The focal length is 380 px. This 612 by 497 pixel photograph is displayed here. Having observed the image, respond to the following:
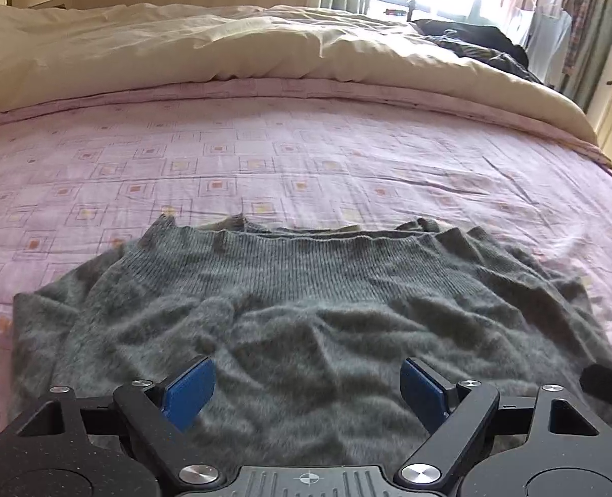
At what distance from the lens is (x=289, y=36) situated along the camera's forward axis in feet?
1.83

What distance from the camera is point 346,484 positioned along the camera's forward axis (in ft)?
0.19

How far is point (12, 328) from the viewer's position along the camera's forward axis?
0.637 ft

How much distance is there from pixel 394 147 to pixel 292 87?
216mm

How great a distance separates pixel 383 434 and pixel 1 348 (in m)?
0.24

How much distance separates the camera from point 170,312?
0.697 ft

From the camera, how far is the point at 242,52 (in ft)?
1.77

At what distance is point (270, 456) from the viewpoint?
15.3cm

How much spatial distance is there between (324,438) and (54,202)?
321mm

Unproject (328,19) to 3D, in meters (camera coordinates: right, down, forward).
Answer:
(0.063, -0.672, 0.951)

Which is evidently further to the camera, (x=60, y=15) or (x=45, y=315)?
(x=60, y=15)

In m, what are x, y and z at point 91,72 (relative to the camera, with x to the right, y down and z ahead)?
(-0.336, -0.284, 0.476)

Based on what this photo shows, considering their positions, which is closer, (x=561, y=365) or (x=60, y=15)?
(x=561, y=365)

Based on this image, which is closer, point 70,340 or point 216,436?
point 216,436

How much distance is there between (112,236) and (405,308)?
232 mm

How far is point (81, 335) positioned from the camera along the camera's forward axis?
0.18 m

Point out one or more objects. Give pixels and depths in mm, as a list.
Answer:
- fuzzy grey knitted sweater [313,313]: 217 mm
- cream duvet [160,51]: 501 mm

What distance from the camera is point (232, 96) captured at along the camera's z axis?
55.9 centimetres
